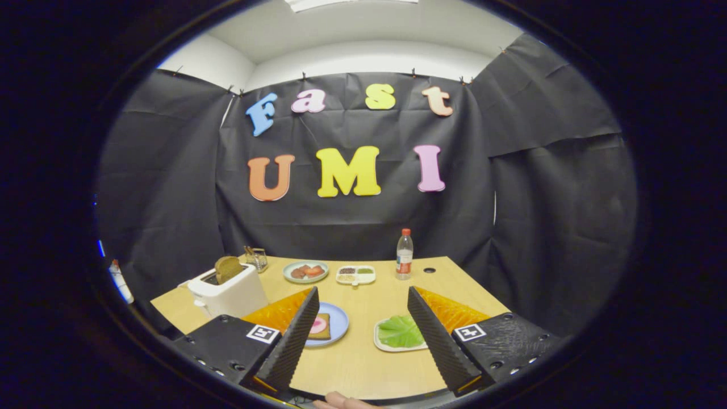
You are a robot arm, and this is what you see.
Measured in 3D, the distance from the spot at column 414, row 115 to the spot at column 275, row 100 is 98.2 cm.
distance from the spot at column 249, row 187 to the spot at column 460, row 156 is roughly 134.3 cm
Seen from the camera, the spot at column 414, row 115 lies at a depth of 98.3 cm.
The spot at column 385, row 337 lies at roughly 32.7 cm from the camera.
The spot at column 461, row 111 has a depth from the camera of 93.9 cm.
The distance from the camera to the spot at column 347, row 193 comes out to 101.6 cm.
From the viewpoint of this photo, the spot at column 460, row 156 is 98.4 cm away.
